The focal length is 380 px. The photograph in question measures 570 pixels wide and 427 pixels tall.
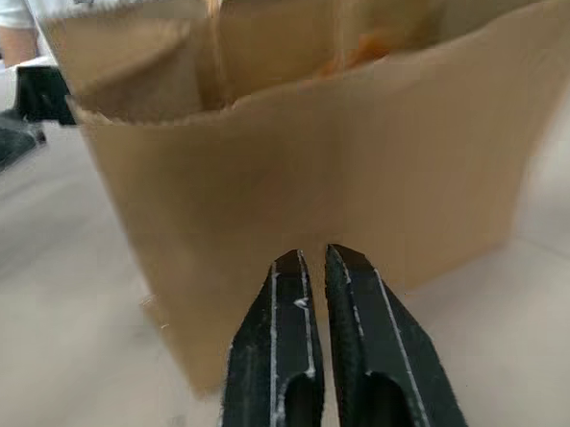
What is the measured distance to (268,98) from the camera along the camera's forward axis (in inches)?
3.58

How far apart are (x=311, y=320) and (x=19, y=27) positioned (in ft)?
3.536

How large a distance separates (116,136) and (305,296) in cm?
5.4

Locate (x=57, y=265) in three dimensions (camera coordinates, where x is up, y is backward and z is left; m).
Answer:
(-0.033, -0.237, 0.146)

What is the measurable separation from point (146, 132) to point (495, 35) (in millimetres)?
109

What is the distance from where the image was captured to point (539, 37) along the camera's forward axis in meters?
0.125

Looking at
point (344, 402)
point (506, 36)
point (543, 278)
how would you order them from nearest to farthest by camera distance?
point (344, 402), point (506, 36), point (543, 278)

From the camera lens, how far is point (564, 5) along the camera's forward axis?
0.404ft

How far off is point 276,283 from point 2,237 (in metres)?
0.277

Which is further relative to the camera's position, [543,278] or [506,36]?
[543,278]

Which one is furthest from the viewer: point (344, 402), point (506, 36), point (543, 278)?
point (543, 278)

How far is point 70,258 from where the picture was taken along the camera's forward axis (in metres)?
0.240

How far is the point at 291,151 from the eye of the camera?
103 mm

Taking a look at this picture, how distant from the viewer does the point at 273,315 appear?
0.066m

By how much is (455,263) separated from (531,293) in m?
0.037

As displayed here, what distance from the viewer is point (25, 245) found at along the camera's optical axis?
0.256 meters

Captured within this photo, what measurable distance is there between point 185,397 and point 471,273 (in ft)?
0.499

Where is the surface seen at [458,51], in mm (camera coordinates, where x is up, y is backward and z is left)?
(51, -119, -54)

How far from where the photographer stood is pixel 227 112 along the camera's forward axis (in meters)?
0.089

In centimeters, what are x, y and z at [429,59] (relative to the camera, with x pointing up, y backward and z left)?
(4.7, -11.7, -4.4)

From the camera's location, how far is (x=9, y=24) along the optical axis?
82.9 centimetres

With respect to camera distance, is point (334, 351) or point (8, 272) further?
point (8, 272)
